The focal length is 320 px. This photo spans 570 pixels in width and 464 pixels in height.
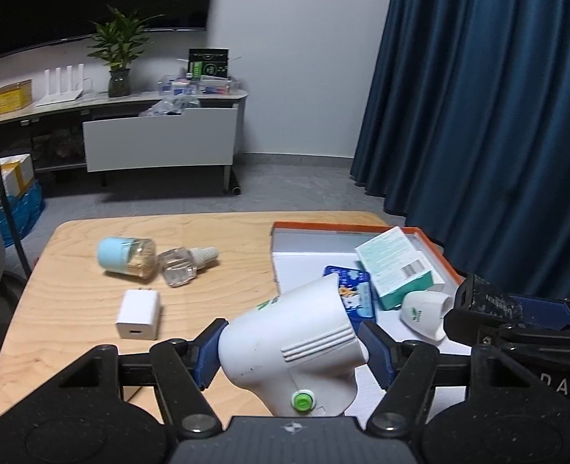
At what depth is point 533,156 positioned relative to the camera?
762mm

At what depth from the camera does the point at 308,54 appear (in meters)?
1.49

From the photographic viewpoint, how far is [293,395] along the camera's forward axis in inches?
4.28

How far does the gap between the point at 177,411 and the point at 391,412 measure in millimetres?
47

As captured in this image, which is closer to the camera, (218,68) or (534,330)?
(534,330)

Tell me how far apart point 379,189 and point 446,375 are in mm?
1599

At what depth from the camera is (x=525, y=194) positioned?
79.1cm

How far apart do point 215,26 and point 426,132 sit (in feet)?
3.57

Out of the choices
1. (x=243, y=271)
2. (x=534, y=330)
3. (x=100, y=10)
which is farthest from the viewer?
(x=100, y=10)

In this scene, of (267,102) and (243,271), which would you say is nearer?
(243,271)

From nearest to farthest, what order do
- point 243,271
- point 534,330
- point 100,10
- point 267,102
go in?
point 534,330, point 243,271, point 100,10, point 267,102

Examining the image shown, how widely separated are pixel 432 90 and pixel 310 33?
2.247 ft

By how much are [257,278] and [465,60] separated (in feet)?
3.69

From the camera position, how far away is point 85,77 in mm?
1197

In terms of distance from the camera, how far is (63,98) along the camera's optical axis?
3.634 feet

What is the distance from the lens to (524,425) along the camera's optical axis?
4.3 centimetres

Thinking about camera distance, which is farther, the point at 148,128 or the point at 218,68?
the point at 218,68

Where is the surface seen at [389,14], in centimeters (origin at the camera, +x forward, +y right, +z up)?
(127.8, 50.2, 109.1)

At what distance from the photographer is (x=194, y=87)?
1.18 metres

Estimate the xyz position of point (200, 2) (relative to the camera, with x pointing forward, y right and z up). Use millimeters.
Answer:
(1152, -387, 1035)

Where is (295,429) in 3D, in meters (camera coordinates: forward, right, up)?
(0.054, 0.002, -0.038)

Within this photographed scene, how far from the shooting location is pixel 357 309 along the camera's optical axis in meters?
0.32

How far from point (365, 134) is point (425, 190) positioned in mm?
520
